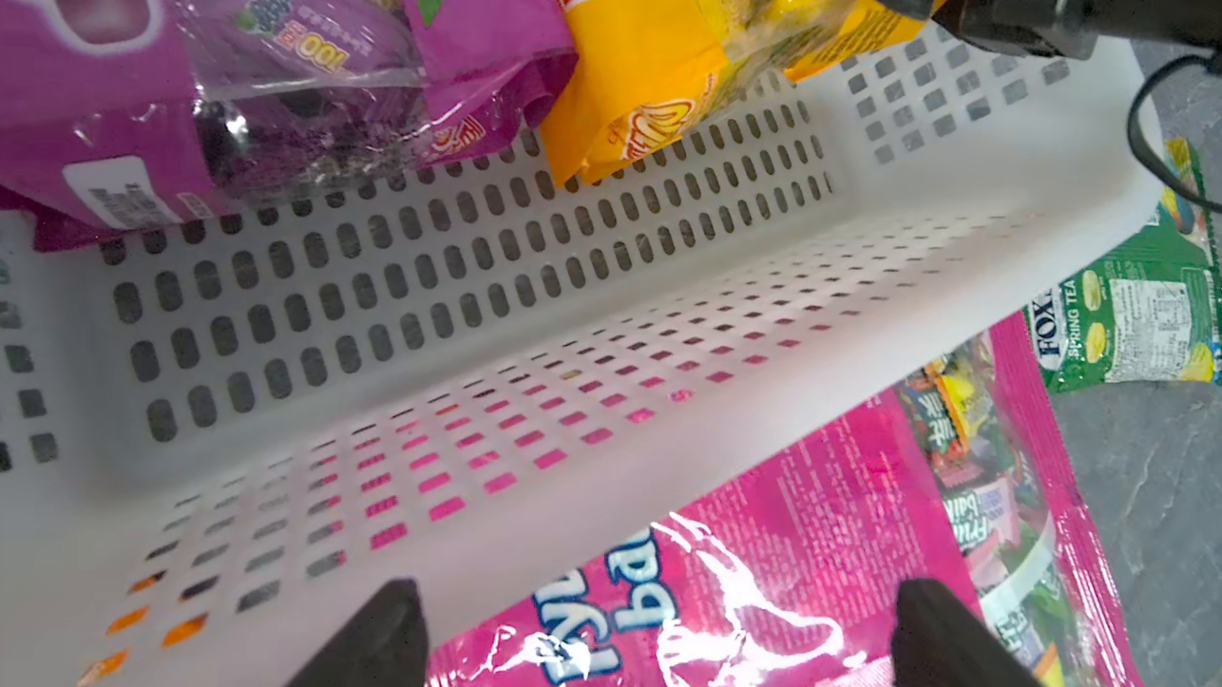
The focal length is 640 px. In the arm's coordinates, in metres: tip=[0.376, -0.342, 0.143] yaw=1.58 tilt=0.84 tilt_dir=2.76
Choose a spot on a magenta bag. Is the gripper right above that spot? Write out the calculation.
Magenta bag: pixel (139, 14)
Going straight down, the gripper lands at: (498, 529)
Error right in the picture ≈ -0.095 m
Error up in the picture ≈ 0.105 m
Picture right, in the arm's axes = (cos(yaw), sin(yaw)) = (cos(1.58), sin(1.58)) = (-0.009, 1.000)
Picture up, in the arm's axes = (-sin(yaw), cos(yaw)) = (-1.000, -0.009)
Move = error right · picture right + error up · picture up = -0.095 · (-0.009, 1.000) + 0.105 · (-1.000, -0.009) = (-0.104, -0.096) m
Target = tip + move = (0.376, -0.342) + (-0.104, -0.096) = (0.272, -0.438) m
Length of the move = √((-0.104)² + (-0.096)²) = 0.142 m
Lined up (within 0.02 m)? 0.142 ≥ 0.02, so no
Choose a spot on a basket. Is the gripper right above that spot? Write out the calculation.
Basket: pixel (87, 474)
Going straight down, the gripper lands at: (498, 529)
Error right in the picture ≈ -0.103 m
Error up in the picture ≈ 0.017 m
Picture right, in the arm's axes = (cos(yaw), sin(yaw)) = (cos(1.58), sin(1.58)) = (-0.009, 1.000)
Picture up, in the arm's axes = (-sin(yaw), cos(yaw)) = (-1.000, -0.009)
Move = error right · picture right + error up · picture up = -0.103 · (-0.009, 1.000) + 0.017 · (-1.000, -0.009) = (-0.016, -0.103) m
Target = tip + move = (0.376, -0.342) + (-0.016, -0.103) = (0.360, -0.445) m
Length of the move = √((-0.016)² + (-0.103)²) = 0.104 m
Lined up (within 0.02 m)? 0.104 ≥ 0.02, so no
